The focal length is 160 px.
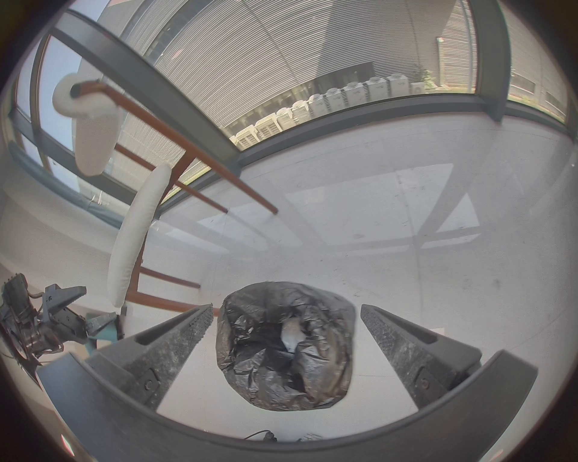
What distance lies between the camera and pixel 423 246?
1.144 feet

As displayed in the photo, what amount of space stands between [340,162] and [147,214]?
0.66 metres

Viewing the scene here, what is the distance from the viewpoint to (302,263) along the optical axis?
0.51 m

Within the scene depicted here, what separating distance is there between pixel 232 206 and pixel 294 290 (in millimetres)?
691

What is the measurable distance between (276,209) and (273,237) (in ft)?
0.39

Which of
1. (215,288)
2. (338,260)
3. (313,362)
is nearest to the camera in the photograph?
(313,362)

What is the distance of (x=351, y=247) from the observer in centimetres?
45.2

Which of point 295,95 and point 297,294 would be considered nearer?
point 297,294

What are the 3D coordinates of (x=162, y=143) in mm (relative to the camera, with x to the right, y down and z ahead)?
(-829, -581, 756)

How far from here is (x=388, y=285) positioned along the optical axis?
36.2 cm

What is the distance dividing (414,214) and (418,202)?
0.156ft

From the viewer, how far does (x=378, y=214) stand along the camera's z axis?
447mm

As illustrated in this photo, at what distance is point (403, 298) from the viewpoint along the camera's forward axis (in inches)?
13.01

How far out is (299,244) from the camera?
539 mm

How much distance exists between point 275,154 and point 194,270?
31.32 inches

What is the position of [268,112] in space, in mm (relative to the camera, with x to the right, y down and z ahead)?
(-106, -611, 674)

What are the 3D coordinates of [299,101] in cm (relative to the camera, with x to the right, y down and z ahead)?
(4.9, -62.3, 60.6)

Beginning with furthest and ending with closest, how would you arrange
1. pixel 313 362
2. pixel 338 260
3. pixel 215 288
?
1. pixel 215 288
2. pixel 338 260
3. pixel 313 362

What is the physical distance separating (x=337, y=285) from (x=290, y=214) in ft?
1.05

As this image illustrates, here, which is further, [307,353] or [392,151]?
[392,151]

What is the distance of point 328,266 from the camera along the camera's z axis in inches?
18.28

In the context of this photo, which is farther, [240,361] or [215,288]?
[215,288]

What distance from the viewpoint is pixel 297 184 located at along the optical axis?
0.66m
